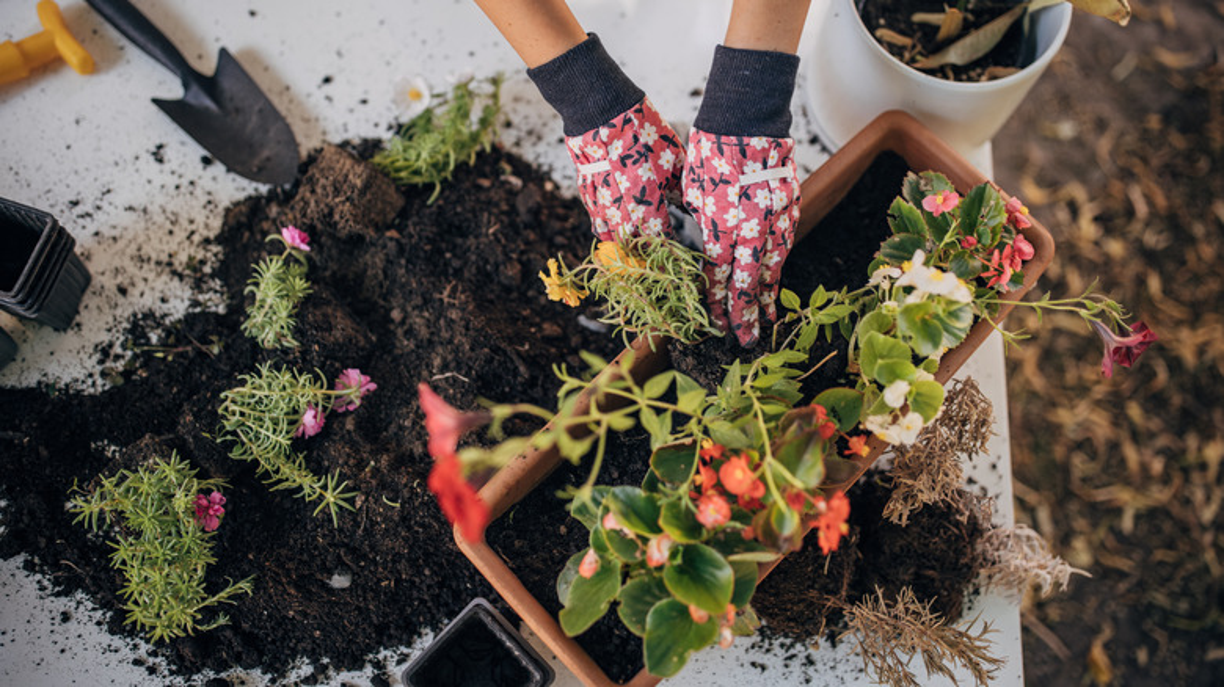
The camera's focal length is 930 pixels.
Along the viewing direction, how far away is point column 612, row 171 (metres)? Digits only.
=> 0.695
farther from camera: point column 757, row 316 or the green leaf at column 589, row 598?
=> point column 757, row 316
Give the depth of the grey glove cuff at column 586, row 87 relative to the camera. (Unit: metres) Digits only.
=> 0.690
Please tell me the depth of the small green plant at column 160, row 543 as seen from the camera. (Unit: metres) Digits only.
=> 0.733
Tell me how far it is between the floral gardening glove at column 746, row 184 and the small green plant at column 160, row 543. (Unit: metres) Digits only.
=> 0.532
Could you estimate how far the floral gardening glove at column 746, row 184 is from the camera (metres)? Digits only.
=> 0.674
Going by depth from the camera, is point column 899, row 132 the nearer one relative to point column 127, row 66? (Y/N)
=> Y
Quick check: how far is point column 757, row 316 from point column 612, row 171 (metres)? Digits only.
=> 0.154
